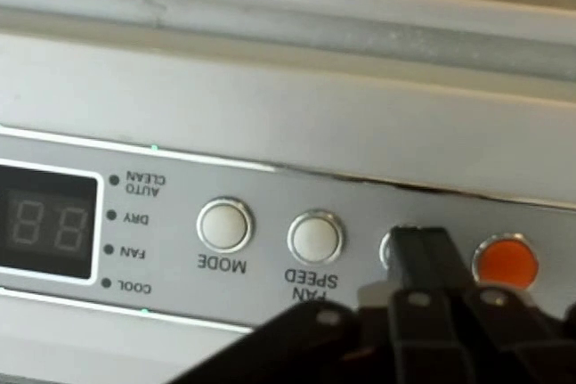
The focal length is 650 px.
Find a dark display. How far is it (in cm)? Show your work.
Location: (27, 225)
Opposite edges: (19, 269), (33, 169)
Apparent size = √((33 − 19)² + (269 − 169)²) = 101 px
Real size ≈ 3.0 cm
Distance = focal length × real size ÷ apparent size = 650 × 3.0 ÷ 101 = 19.3 cm
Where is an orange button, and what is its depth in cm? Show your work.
Location: (505, 264)
Opposite edges: (474, 255), (537, 267)
Apparent size = √((537 − 474)² + (267 − 255)²) = 64 px
Real size ≈ 1.7 cm
Distance = focal length × real size ÷ apparent size = 650 × 1.7 ÷ 64 = 17.3 cm
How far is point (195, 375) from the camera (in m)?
0.103
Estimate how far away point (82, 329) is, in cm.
19.1
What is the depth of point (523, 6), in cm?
17.7
